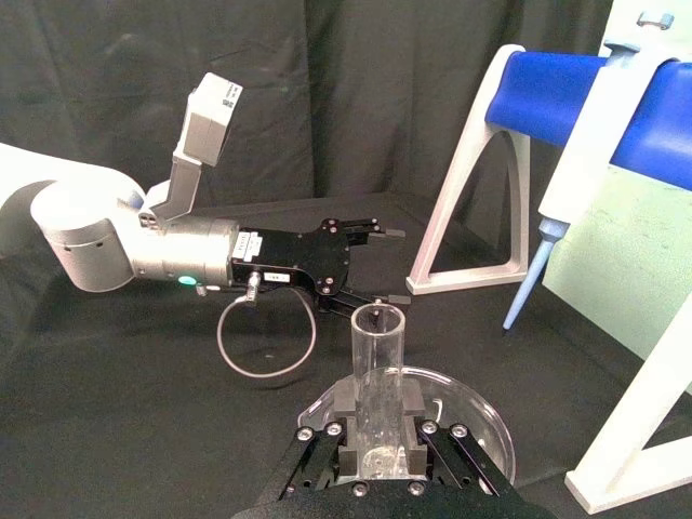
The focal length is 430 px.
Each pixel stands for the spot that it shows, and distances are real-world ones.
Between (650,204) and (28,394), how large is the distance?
2.815 ft

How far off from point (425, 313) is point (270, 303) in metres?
0.177

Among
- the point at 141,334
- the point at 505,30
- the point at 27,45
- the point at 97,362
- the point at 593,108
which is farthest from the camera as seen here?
the point at 505,30

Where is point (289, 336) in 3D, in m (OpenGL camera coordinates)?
(-0.057, -0.078, -0.438)

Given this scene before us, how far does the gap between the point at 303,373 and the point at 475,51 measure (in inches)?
24.37

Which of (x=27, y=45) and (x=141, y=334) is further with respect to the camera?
(x=27, y=45)

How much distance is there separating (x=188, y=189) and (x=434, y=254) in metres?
0.300

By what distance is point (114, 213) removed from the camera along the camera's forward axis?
0.326 m

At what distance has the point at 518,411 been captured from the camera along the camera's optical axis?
1.206ft

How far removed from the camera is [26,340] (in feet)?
1.381

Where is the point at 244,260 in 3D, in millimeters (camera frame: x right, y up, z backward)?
(-81, 0, -345)

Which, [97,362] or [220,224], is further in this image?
[97,362]

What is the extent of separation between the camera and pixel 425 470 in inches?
5.29

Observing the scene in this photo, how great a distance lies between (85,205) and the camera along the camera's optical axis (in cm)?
32.0

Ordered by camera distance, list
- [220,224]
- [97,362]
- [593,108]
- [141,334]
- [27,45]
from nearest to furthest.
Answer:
1. [593,108]
2. [220,224]
3. [97,362]
4. [141,334]
5. [27,45]

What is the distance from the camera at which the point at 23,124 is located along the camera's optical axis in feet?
2.096

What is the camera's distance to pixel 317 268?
0.349 metres

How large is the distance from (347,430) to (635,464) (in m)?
0.280

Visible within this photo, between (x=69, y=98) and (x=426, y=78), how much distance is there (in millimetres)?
567

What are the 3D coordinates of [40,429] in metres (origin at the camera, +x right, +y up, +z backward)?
(-0.239, -0.133, -0.331)

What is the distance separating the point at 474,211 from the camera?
85.1 centimetres

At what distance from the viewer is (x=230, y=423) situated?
0.342 m

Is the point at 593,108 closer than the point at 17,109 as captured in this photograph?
Yes
